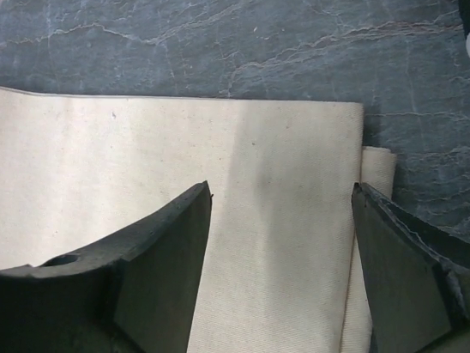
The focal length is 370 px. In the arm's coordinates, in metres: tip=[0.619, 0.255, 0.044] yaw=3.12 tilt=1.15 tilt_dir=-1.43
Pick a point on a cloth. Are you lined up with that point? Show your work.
Cloth: at (52, 167)
Going straight down, the gripper lands at: (299, 195)
Offset right in the image: about -0.158 m
Offset up in the image: about 0.024 m
Image right, in the arm's axes = (cos(yaw), sin(yaw)) = (cos(3.12), sin(3.12)) = (-1.000, 0.022)
Image up, in the arm's axes = (-sin(yaw), cos(yaw)) = (-0.022, -1.000)
Move = offset right * image right + offset up * image up = -0.158 * (-1.000, 0.022) + 0.024 * (-0.022, -1.000) = (0.157, -0.027) m
Goal = tip + move = (0.619, 0.255) + (0.157, -0.027) = (0.776, 0.228) m
Distance to move = sqrt(0.157^2 + (-0.027)^2) = 0.159 m
Lined up (within 0.02 m)? 0.159 >= 0.02, so no
